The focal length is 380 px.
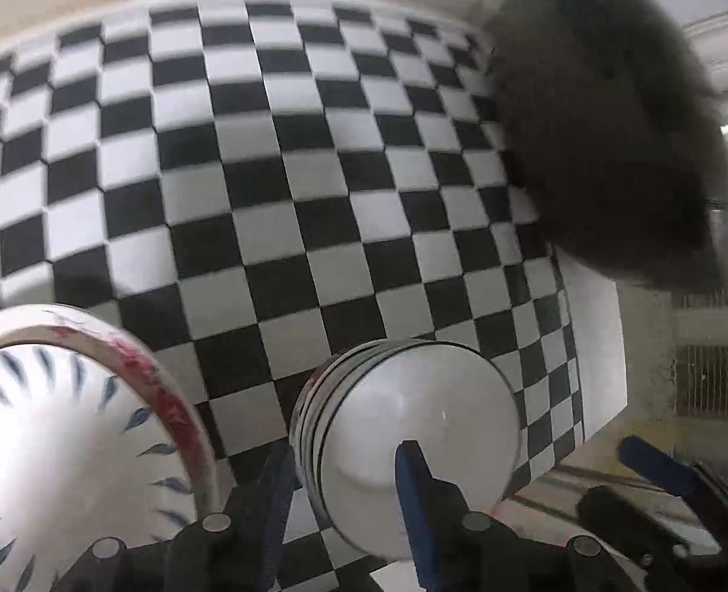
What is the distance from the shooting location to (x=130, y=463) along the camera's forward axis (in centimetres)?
15.5

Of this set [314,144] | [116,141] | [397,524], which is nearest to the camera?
[397,524]

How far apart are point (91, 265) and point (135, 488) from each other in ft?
0.431

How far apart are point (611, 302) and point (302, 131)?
1.275 ft

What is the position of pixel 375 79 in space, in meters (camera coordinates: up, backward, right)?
(0.185, -0.280, 0.012)

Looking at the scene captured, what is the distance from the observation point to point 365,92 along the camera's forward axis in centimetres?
27.3

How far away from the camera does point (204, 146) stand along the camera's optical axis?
0.708 feet

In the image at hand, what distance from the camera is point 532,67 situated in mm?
262

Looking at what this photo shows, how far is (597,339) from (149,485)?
43.4 centimetres

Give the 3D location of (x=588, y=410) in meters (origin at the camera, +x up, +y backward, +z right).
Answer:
(-0.117, -0.348, 0.252)

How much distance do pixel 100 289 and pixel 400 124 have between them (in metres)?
0.247

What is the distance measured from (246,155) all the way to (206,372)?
0.141 metres

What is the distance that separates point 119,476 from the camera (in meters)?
0.154

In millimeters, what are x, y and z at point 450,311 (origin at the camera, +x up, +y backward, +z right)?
(-10, -275, 65)

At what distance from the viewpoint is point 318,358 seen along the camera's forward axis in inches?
9.00

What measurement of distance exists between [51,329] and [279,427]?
0.144 m

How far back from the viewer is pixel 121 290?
0.184 metres

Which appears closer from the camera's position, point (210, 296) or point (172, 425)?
point (172, 425)

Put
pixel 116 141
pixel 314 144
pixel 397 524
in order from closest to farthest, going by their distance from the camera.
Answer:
pixel 397 524 → pixel 116 141 → pixel 314 144

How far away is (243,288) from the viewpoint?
215 millimetres

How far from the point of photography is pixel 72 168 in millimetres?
177

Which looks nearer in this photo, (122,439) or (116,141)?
(122,439)

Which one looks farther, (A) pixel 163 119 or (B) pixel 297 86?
(B) pixel 297 86
